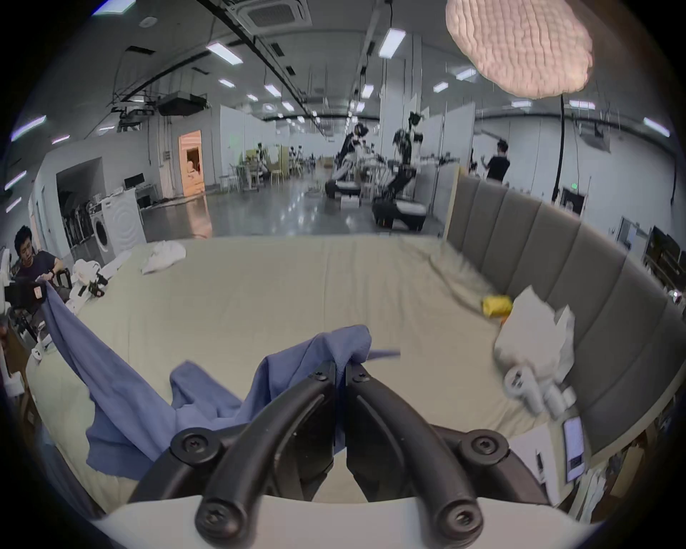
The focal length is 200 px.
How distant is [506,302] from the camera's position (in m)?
0.491

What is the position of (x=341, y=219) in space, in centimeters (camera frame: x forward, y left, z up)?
(284.7, 2.7, 80.1)

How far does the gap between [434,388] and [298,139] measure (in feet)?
22.787

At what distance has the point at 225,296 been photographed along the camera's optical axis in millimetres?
530

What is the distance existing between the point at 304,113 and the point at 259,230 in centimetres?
533.7

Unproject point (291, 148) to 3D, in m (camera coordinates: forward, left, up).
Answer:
(5.468, 1.635, 3.996)

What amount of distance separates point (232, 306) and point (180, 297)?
0.676 feet

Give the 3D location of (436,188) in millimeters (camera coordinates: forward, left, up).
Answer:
(2627, -1370, 1276)

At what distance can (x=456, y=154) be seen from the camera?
196.9 cm

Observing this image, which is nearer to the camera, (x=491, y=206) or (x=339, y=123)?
(x=491, y=206)

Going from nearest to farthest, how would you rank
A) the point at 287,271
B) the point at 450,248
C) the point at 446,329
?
the point at 446,329 → the point at 287,271 → the point at 450,248

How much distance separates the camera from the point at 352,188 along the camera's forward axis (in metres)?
3.663

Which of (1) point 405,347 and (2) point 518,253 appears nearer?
(1) point 405,347

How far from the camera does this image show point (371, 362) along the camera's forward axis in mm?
383

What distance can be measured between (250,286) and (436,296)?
0.566 metres

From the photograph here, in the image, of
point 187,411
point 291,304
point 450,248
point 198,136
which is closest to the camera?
point 187,411

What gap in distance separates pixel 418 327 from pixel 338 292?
240 millimetres

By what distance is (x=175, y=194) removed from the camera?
4925 millimetres

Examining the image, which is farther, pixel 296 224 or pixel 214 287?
pixel 296 224

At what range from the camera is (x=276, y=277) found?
2.053 ft

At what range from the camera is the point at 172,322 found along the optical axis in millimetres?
412

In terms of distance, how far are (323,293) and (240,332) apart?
0.246 m

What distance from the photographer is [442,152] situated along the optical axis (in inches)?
89.82
